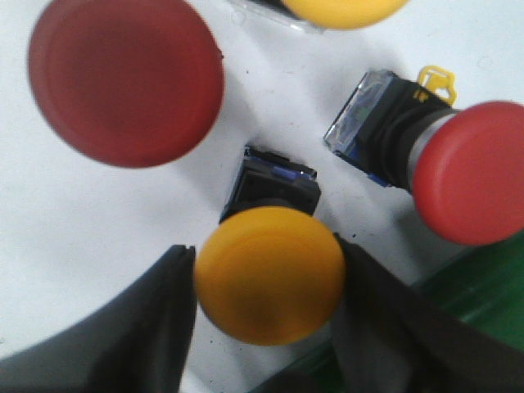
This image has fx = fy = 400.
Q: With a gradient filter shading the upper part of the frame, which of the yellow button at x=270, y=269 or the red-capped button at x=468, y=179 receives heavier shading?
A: The red-capped button
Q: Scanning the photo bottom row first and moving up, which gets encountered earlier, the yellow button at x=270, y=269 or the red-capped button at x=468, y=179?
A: The yellow button
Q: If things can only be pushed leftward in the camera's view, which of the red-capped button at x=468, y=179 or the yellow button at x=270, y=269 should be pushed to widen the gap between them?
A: The yellow button
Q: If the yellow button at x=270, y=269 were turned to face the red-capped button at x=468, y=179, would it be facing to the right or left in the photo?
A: Right
